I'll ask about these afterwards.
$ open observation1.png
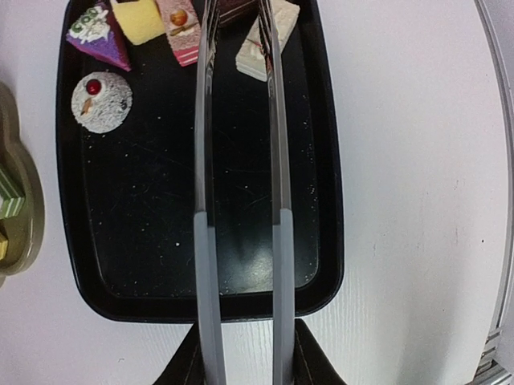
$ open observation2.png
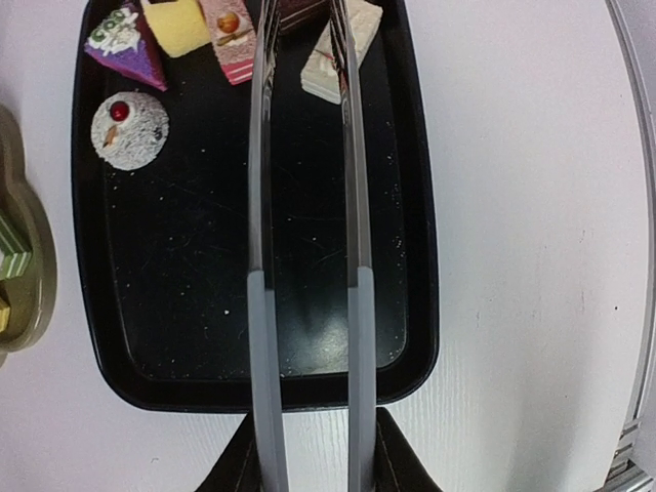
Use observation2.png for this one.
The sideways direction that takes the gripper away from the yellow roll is right.
